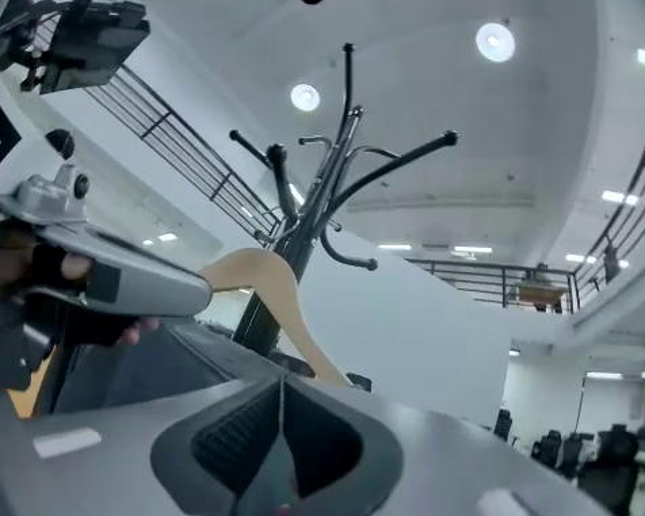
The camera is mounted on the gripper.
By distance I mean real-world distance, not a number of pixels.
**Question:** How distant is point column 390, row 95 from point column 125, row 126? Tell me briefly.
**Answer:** Just about 14.6 ft.

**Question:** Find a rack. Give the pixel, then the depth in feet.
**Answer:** column 312, row 205, 1.0 ft

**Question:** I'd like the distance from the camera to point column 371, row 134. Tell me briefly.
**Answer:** Maybe 13.1 ft.

